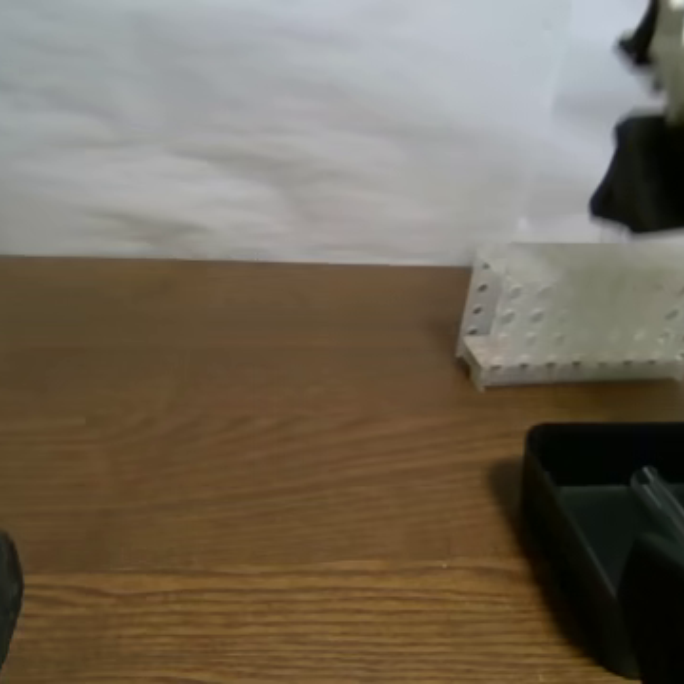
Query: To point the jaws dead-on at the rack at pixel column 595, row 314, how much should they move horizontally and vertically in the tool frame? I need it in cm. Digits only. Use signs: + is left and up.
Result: -18.0, -10.5
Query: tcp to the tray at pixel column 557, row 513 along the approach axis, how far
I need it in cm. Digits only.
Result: 17.4
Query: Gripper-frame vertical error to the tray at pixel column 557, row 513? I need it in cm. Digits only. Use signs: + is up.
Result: -14.0
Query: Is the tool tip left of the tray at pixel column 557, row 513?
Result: Yes
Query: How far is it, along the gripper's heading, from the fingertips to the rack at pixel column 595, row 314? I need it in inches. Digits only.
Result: 13.7
